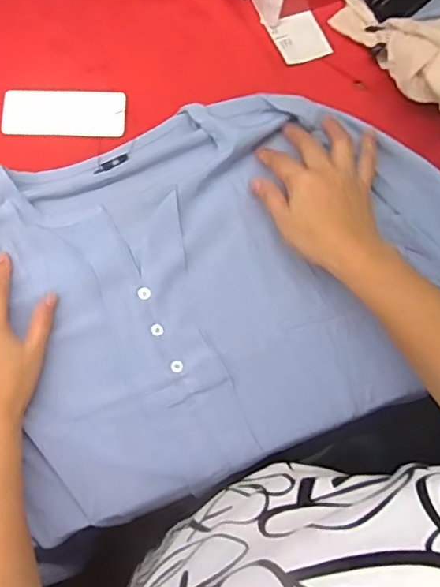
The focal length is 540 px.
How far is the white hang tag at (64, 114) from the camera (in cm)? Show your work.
Edges: (1, 112), (126, 116)
True span ≈ 12.5 cm
Apparent span = √((126 - 1)² + (116 - 112)²) = 125 px
Depth = focal length × true span / apparent span = 540 × 12.5 / 125 = 54.0 cm
